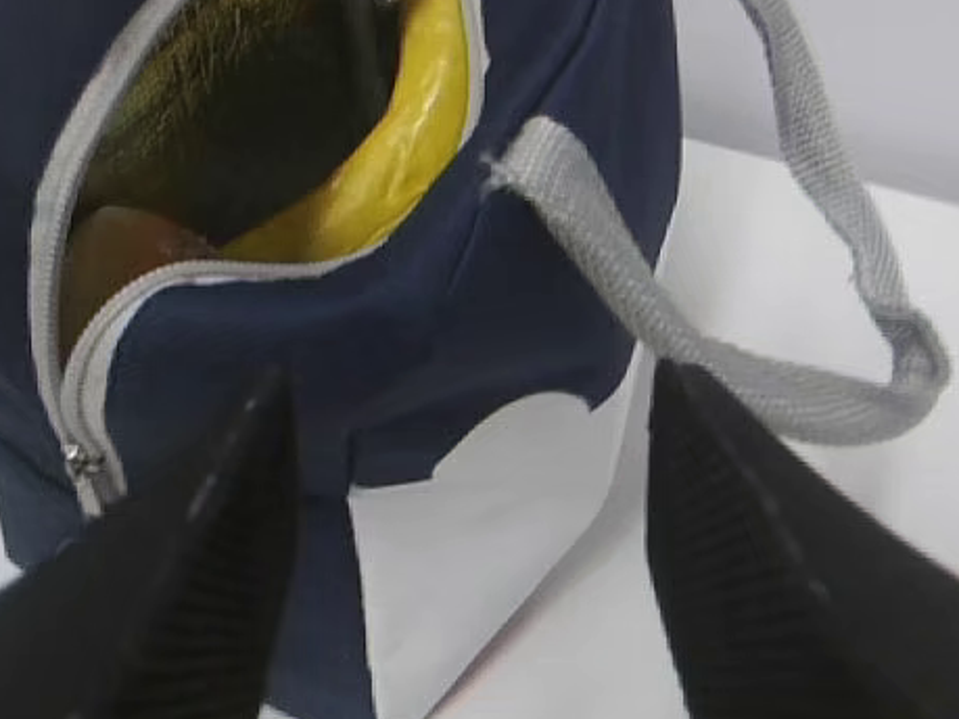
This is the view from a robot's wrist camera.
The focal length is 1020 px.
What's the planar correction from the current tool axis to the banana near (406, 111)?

Move the gripper 17 mm to the left and 36 mm down.

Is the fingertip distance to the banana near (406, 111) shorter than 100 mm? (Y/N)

N

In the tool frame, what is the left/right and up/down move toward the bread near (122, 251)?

Aligning the claw with the bread near (122, 251) in the gripper's frame takes 94 mm to the left and 53 mm down.

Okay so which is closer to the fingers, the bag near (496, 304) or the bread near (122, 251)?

The answer is the bag.

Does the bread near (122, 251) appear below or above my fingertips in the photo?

The bread near (122, 251) appears above the fingertips in the photo.

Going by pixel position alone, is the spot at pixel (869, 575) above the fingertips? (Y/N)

N.

